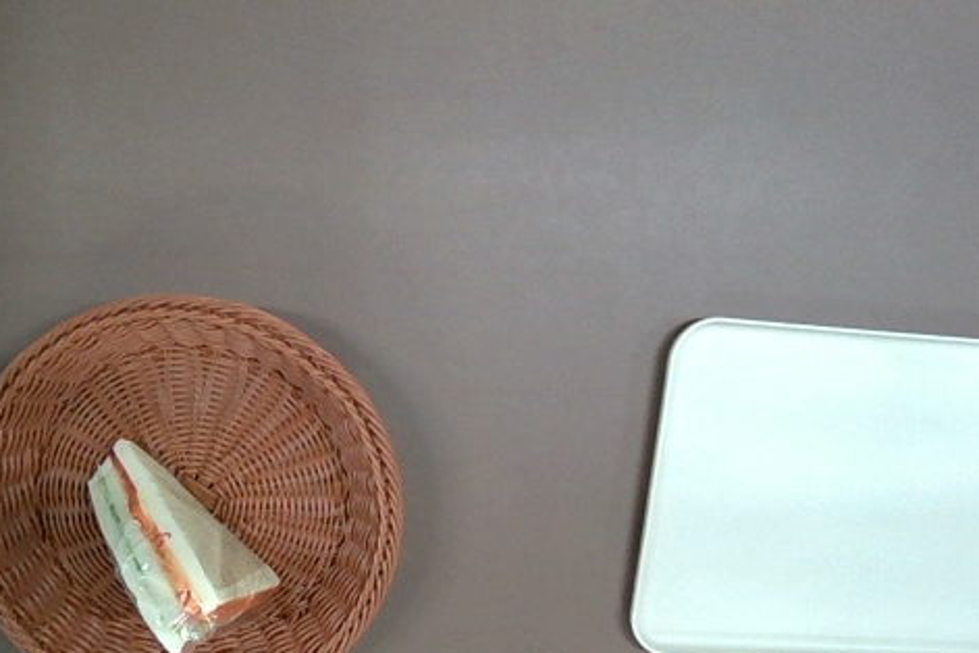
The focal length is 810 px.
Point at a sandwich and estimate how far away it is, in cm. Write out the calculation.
Position in the image: (173, 550)
Edge pixels: (125, 586), (202, 508)
Apparent size = √((202 - 125)² + (586 - 508)²) = 110 px
Actual size ≈ 6.9 cm
Distance from the camera = focal length · actual size / apparent size = 810 · 6.9 / 110 = 50.8 cm
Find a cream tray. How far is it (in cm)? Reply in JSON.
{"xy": [849, 493], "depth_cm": 62.1}
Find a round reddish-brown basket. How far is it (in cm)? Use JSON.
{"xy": [329, 423], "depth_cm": 56.2}
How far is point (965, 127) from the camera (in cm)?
57.5
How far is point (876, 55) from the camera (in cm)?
56.1
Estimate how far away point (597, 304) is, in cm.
58.2
